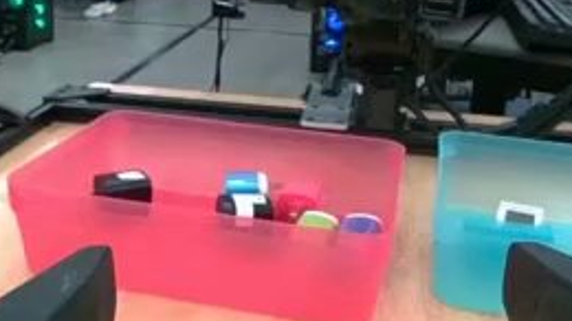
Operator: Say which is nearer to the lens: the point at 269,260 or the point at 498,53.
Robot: The point at 269,260.
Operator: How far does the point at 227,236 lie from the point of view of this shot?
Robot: 43.1 cm.
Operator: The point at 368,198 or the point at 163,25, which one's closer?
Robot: The point at 368,198.
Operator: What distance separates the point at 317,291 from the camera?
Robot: 43.4 cm.
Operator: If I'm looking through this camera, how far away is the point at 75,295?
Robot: 8.6 cm.
